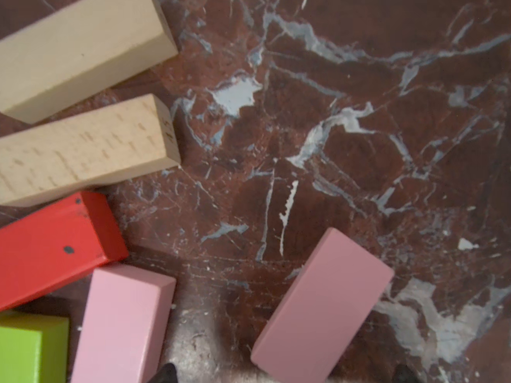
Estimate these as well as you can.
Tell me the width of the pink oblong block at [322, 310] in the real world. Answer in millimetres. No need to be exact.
31 mm
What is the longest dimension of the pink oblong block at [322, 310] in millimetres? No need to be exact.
60 mm
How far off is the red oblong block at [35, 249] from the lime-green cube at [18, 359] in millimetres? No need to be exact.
43 mm
